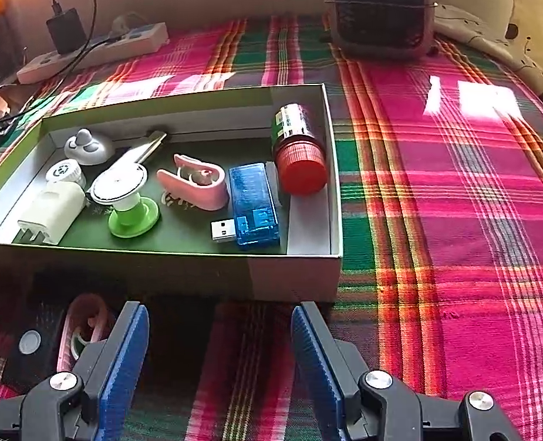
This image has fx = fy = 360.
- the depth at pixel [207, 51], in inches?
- It's about 16.5 in away.
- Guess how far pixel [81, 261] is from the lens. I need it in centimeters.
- Somewhere near 15.7 cm.
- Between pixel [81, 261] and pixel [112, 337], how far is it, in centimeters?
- It's about 8.2 cm.
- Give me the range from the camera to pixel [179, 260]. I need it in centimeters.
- Estimated at 14.8 cm.
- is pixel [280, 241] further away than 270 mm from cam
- nope
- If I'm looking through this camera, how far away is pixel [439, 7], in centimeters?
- Around 43.1 cm.
